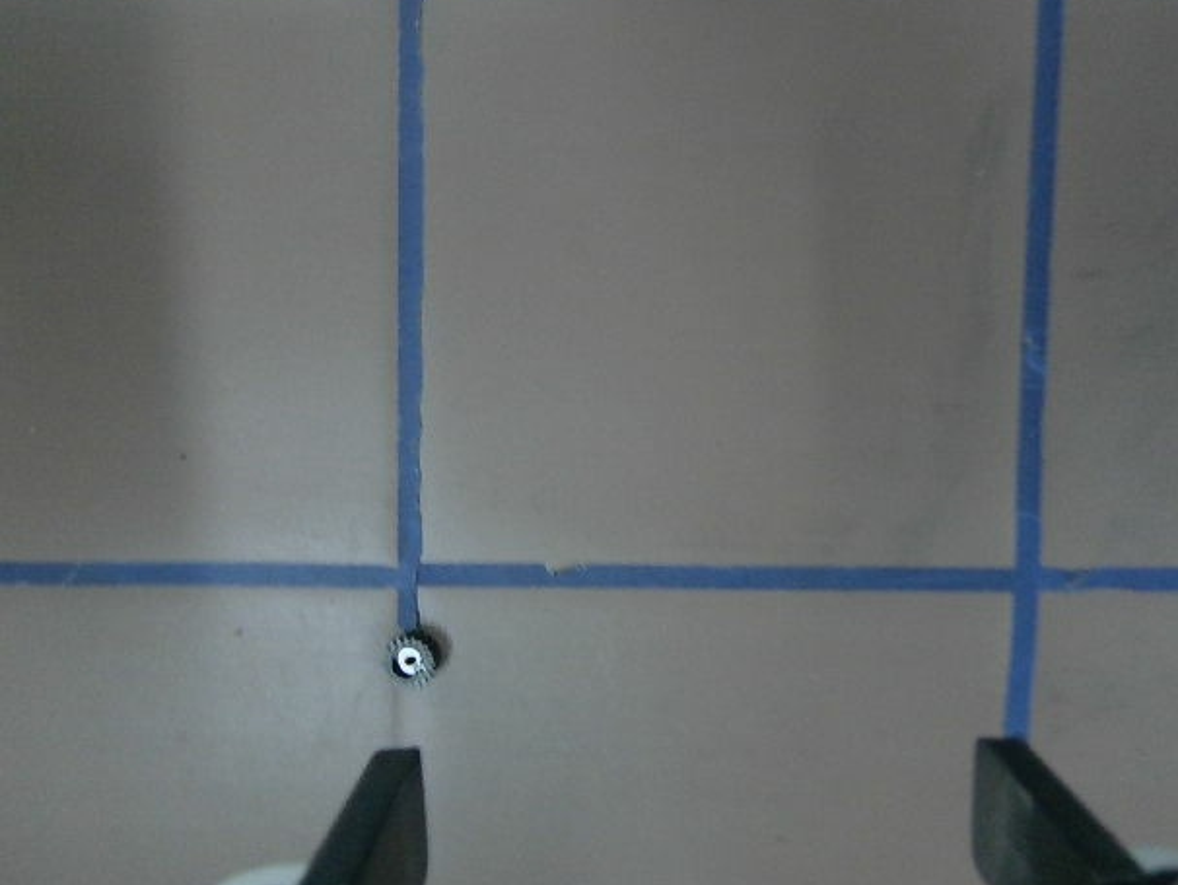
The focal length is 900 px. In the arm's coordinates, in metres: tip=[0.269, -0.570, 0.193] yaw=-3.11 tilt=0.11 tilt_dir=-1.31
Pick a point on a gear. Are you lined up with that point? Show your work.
Gear: pixel (413, 652)
Where the gripper would land: (671, 581)
Offset right in the image: about -0.105 m
Offset up in the image: about -0.027 m
Image right, in the arm's axes = (cos(yaw), sin(yaw)) = (cos(-3.11), sin(-3.11)) = (-1.000, -0.032)
Image up, in the arm's axes = (-sin(yaw), cos(yaw)) = (0.032, -1.000)
Move = offset right * image right + offset up * image up = -0.105 * (-1.000, -0.032) + (-0.027) * (0.032, -1.000) = (0.104, 0.030) m
Target = tip + move = (0.269, -0.570) + (0.104, 0.030) = (0.373, -0.540) m
Length of the move = sqrt(0.104^2 + 0.030^2) = 0.108 m
Lined up (within 0.02 m)? 0.108 >= 0.02, so no
